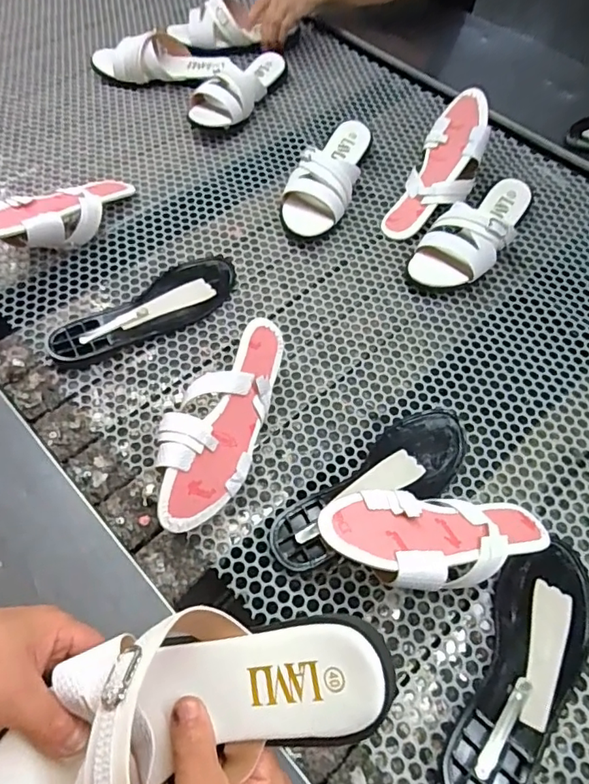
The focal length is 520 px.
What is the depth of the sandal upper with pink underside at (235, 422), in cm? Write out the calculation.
Endpoints: (251, 321), (182, 532)
Real size ≈ 23.6 cm
Size in pixels = √((251 - 182)² + (532 - 321)²) = 222 px
Depth = focal length × real size / size in pixels = 520 × 23.6 / 222 = 55.3 cm
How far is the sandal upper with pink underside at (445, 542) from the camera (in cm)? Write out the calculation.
Endpoints: (317, 521), (547, 548)
Real size ≈ 21.7 cm
Size in pixels = √((547 - 317)² + (548 - 521)²) = 232 px
Depth = focal length × real size / size in pixels = 520 × 21.7 / 232 = 48.6 cm
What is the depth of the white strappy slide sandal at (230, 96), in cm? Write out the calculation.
Endpoints: (192, 124), (285, 60)
Real size ≈ 19.4 cm
Size in pixels = √((285 - 192)² + (124 - 60)²) = 113 px
Depth = focal length × real size / size in pixels = 520 × 19.4 / 113 = 89.3 cm
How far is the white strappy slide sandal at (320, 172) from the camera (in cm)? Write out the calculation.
Endpoints: (348, 120), (301, 237)
Real size ≈ 18.8 cm
Size in pixels = √((348 - 301)² + (237 - 120)²) = 126 px
Depth = focal length × real size / size in pixels = 520 × 18.8 / 126 = 77.6 cm
